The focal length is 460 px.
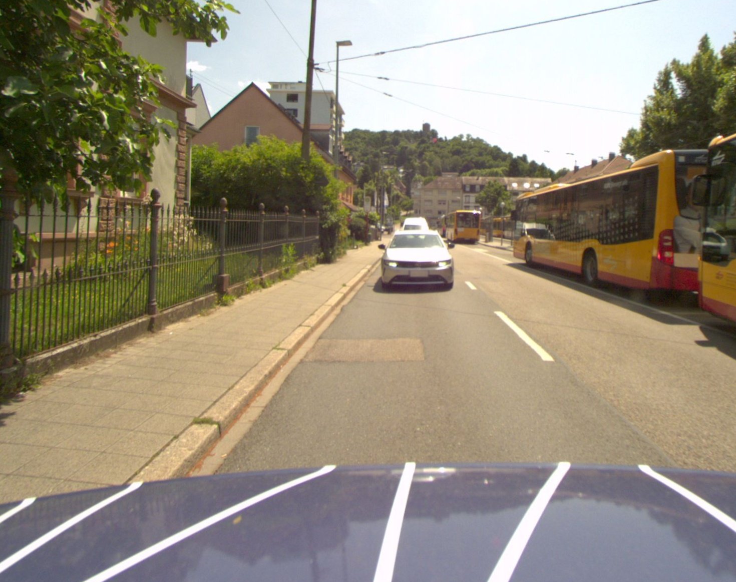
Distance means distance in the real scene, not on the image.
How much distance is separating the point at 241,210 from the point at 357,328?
11.7 metres

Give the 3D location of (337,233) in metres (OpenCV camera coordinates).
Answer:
(-1.11, -2.23, 17.52)

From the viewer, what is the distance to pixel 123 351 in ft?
17.3

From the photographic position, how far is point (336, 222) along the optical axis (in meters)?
16.5

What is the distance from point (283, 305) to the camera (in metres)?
8.83

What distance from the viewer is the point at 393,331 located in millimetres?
7144

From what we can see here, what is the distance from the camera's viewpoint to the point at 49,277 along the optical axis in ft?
27.9

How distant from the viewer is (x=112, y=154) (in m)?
3.69

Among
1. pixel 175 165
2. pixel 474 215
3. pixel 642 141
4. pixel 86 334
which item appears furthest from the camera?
pixel 474 215

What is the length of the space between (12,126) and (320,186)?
43.9 ft

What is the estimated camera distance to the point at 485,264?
1658 centimetres

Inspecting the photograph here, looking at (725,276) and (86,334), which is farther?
(725,276)

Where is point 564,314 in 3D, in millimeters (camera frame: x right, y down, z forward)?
(3289, 384, 7408)

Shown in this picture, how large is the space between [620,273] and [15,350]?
1007 cm

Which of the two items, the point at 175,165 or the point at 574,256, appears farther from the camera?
the point at 175,165

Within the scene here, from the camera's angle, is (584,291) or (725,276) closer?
(725,276)

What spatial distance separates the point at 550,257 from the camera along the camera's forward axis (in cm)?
1448

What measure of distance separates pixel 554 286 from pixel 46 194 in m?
9.63

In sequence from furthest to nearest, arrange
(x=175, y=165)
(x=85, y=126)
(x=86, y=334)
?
(x=175, y=165) → (x=86, y=334) → (x=85, y=126)

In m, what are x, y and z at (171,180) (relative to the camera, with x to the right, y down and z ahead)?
(-5.71, -3.32, 13.78)

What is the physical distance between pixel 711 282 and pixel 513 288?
443cm

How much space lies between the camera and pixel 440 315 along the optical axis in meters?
7.55

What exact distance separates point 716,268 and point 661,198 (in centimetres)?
230
